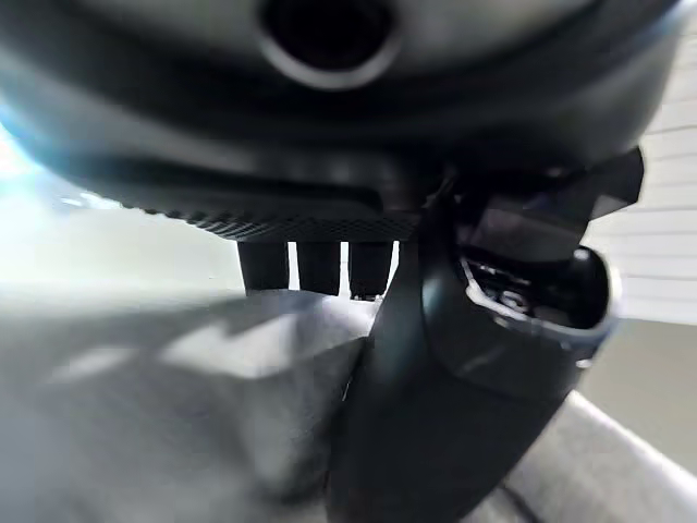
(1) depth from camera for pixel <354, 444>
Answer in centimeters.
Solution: 9 centimeters
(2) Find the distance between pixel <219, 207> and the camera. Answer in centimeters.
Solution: 7 centimeters
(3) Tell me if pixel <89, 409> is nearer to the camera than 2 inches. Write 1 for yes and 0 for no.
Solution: 0
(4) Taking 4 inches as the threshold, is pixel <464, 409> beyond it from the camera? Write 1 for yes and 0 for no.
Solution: 0
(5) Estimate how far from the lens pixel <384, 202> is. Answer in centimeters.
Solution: 7 centimeters
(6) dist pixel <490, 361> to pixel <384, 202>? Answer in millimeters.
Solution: 37 millimeters
